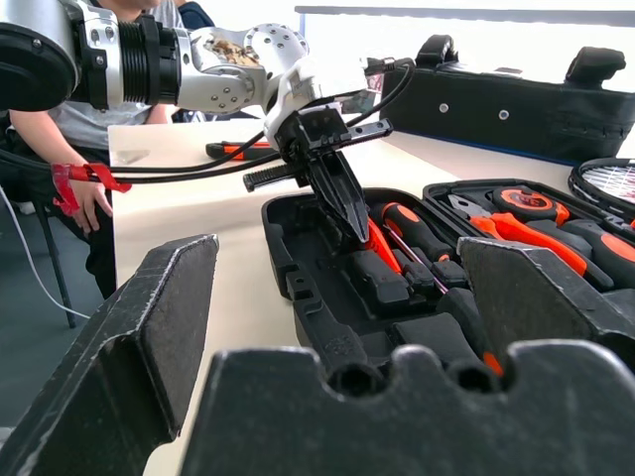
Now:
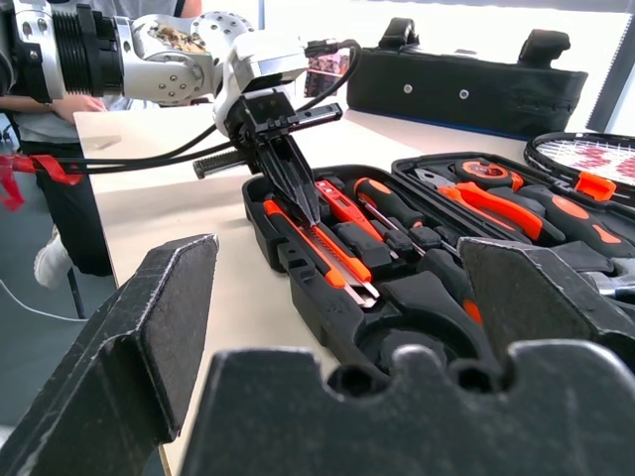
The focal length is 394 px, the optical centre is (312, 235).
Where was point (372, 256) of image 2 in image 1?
[387, 290]
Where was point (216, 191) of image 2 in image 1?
[240, 211]
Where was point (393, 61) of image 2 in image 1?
[429, 80]
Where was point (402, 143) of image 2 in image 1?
[437, 166]
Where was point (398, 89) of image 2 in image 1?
[433, 108]
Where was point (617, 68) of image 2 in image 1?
out of view
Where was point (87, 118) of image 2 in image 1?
[121, 131]
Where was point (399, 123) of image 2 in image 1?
[434, 143]
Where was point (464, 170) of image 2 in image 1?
[503, 198]
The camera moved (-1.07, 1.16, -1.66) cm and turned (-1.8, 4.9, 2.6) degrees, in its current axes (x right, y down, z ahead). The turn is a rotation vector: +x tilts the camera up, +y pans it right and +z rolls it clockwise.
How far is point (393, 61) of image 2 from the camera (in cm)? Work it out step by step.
In image 1: (429, 80)
Lens distortion: small
Without the rotation = (429, 80) rotated by (1.8, -4.9, -2.6) degrees = (387, 65)
Disparity in x = 387 − 393 = -6 px, too small to triangulate
Estimated depth ≈ 57.7 cm
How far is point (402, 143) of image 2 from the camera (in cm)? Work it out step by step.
In image 1: (437, 166)
Lens distortion: small
Without the rotation = (437, 166) rotated by (1.8, -4.9, -2.6) degrees = (398, 150)
Disparity in y = 150 − 143 = 7 px, too small to triangulate
Estimated depth ≈ 52.9 cm
